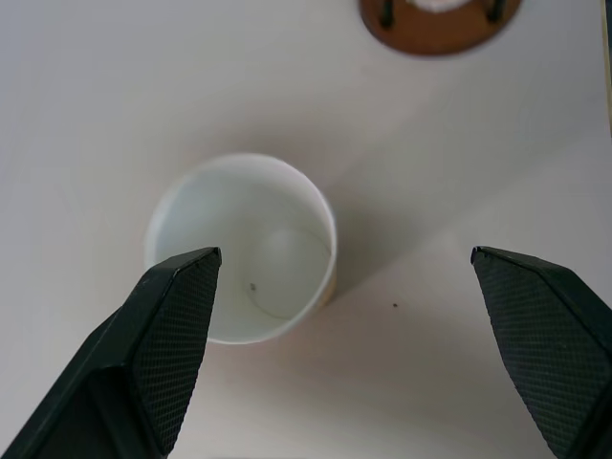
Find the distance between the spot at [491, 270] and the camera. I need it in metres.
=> roughly 0.09 m
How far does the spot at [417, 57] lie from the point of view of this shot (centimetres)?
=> roughly 24 cm
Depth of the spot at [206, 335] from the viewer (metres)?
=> roughly 0.09 m
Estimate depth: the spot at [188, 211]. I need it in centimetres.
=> roughly 16 cm
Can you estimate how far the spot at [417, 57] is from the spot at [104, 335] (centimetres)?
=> roughly 25 cm
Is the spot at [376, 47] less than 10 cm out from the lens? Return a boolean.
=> false
